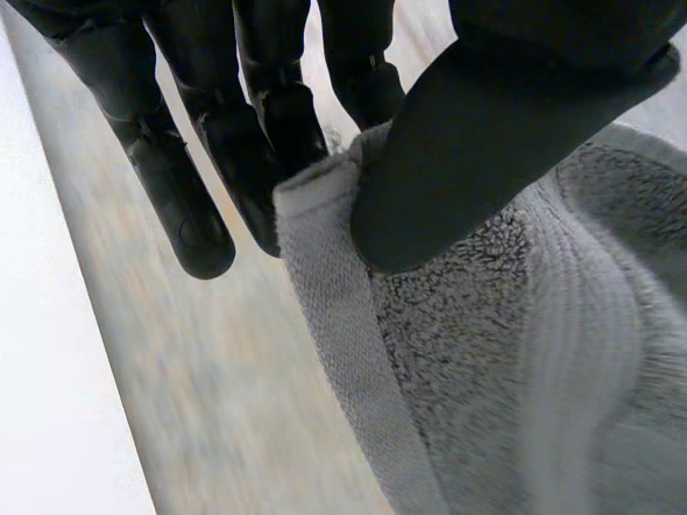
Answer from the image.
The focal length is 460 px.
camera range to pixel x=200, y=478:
56.7cm
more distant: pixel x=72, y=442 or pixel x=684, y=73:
pixel x=684, y=73
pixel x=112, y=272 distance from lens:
62.5cm
